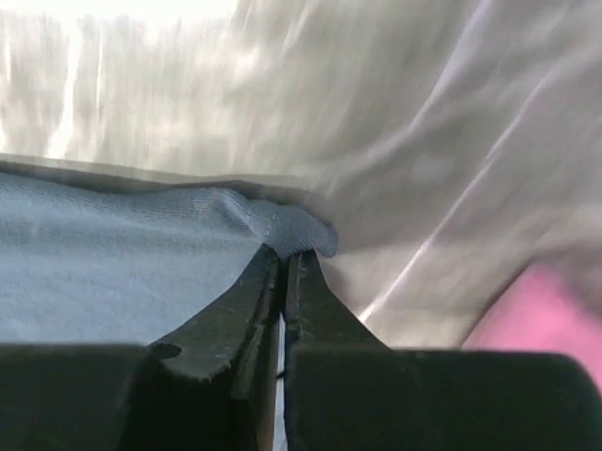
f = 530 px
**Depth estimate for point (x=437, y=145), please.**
Depth: 12.1 centimeters.

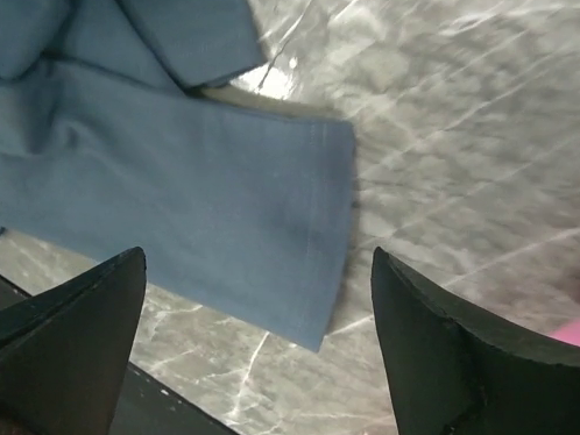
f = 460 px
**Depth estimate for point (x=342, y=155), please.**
Depth: 22.9 centimeters.

